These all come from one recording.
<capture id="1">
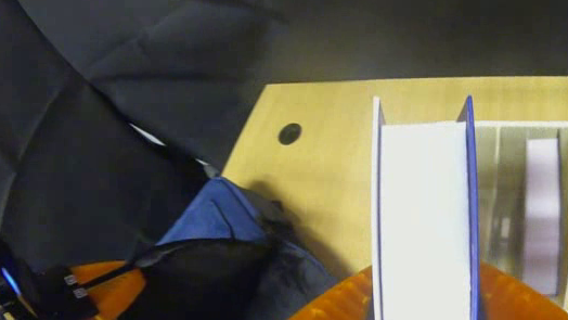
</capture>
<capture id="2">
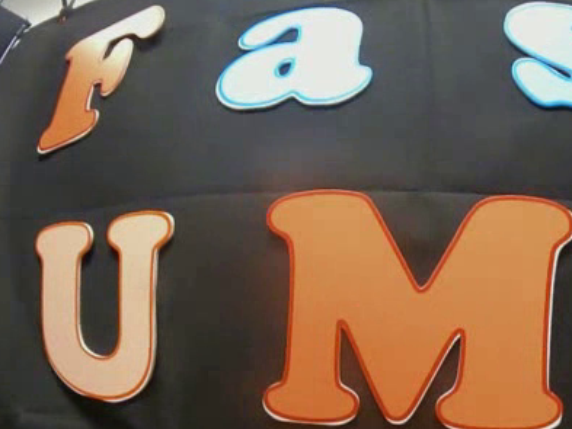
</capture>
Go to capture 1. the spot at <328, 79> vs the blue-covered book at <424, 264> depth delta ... 60.7 cm.
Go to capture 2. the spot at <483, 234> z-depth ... 46.6 cm.
